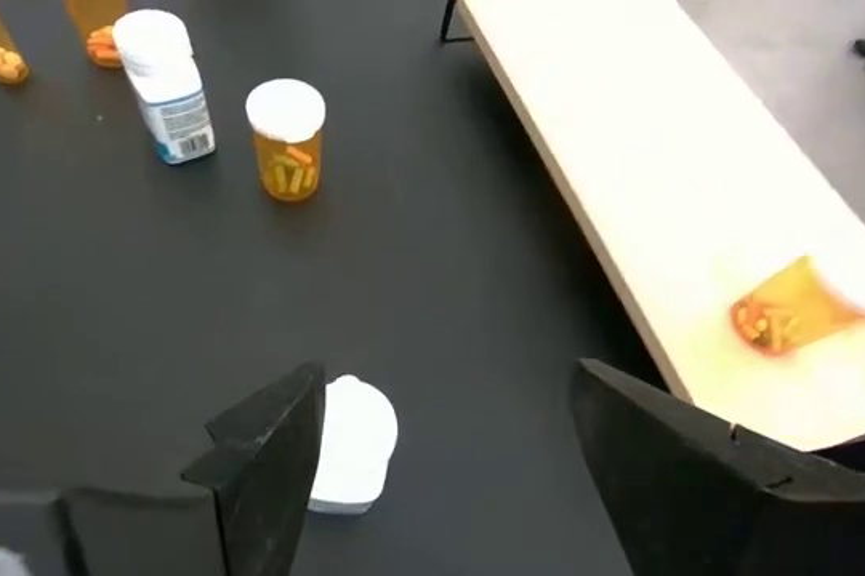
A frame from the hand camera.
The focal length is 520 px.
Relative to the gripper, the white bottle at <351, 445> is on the left.
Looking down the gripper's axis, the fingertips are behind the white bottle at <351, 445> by 7 centimetres.
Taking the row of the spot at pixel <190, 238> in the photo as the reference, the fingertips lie below it.
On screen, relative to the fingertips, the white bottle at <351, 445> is lower.
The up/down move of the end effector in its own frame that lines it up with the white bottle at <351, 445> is 7 centimetres down.
